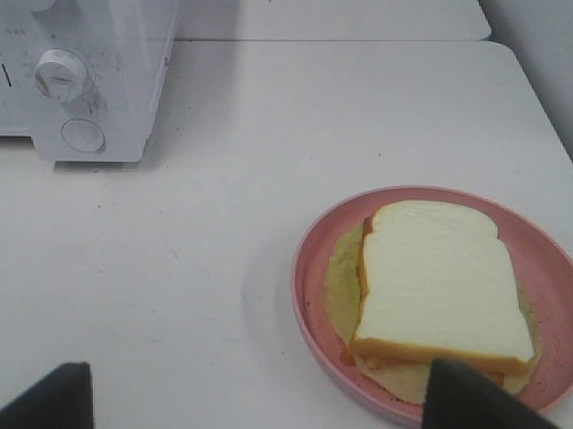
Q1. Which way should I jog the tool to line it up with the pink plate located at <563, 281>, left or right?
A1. right

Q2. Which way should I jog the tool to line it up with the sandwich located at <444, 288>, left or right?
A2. right

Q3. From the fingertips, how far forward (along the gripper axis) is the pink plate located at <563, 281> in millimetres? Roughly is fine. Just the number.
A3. 276

